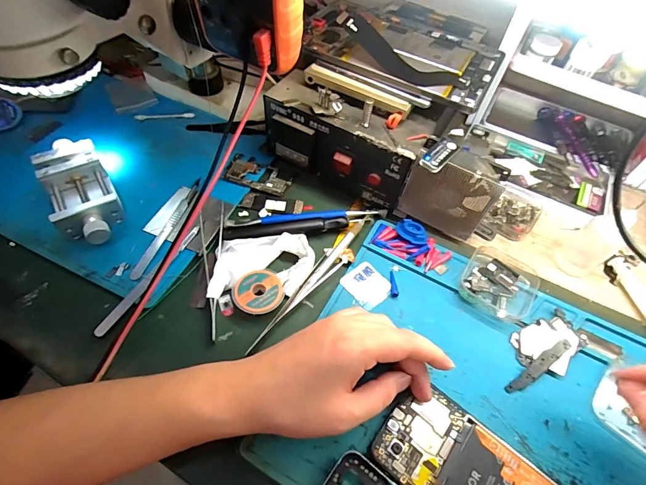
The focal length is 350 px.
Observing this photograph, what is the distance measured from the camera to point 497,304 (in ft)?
1.072

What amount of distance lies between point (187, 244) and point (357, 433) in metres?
0.227

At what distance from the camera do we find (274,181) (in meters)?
0.401

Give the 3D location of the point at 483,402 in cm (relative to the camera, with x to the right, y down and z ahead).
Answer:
(12.8, 12.7, 28.3)

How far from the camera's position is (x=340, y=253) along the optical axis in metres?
0.351

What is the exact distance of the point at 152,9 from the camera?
31.7cm

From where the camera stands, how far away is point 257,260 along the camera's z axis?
0.340m

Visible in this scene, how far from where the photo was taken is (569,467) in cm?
26.1

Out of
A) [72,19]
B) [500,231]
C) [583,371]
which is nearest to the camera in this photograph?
[72,19]

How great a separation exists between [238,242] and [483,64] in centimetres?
31.1

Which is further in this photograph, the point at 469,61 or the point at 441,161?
the point at 469,61

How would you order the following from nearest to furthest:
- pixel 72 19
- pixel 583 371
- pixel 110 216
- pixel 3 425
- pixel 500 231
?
pixel 3 425, pixel 72 19, pixel 583 371, pixel 110 216, pixel 500 231

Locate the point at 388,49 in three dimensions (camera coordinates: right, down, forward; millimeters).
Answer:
(62, -184, 338)

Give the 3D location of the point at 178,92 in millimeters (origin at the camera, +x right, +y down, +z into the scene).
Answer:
(-192, -199, 469)

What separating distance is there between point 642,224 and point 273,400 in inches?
17.95

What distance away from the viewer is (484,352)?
306 millimetres

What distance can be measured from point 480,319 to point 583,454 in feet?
0.387

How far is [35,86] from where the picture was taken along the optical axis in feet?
0.903

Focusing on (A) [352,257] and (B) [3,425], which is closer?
(B) [3,425]

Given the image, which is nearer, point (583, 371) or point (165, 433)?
point (165, 433)

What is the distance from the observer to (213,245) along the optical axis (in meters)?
0.349

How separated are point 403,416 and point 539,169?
356 mm

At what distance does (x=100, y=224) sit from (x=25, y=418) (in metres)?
0.171
